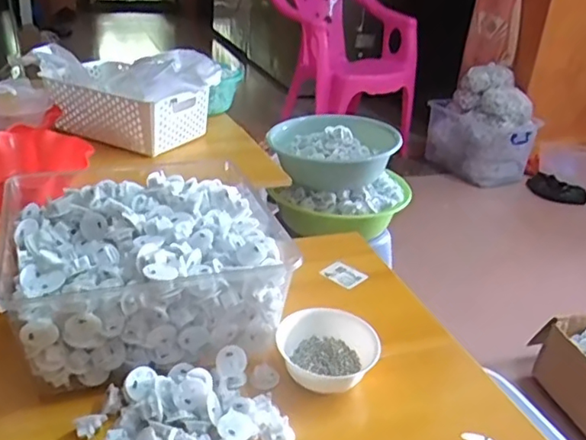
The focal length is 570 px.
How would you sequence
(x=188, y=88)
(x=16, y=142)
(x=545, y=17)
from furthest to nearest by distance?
(x=545, y=17) > (x=188, y=88) > (x=16, y=142)

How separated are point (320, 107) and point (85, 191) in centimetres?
155.6

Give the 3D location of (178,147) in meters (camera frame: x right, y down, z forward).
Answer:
(-0.226, -0.144, 1.135)

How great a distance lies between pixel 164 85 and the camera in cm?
101.2

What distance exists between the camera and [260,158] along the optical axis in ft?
3.670

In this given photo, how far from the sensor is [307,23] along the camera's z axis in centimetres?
207.7

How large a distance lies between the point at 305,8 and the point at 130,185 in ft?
5.705

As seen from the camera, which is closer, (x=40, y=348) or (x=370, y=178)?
(x=40, y=348)

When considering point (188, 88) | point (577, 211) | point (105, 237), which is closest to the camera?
point (105, 237)

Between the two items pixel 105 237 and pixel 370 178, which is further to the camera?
pixel 370 178

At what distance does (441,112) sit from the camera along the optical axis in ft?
7.332

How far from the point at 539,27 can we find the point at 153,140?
6.496 feet

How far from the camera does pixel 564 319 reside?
4.097 ft

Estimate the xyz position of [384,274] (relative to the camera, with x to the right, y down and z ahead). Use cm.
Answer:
(13.6, 8.0, 84.6)

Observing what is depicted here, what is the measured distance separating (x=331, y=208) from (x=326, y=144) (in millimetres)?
142

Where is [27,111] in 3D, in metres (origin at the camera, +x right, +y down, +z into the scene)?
(-0.458, -0.187, 0.986)

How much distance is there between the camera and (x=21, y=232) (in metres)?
0.620

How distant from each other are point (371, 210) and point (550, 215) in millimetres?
1049

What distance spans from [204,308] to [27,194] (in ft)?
1.100

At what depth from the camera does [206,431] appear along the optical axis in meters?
0.549

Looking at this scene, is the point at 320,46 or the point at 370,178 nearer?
the point at 370,178

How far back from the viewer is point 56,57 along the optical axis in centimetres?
106.4

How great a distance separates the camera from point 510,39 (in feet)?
6.862
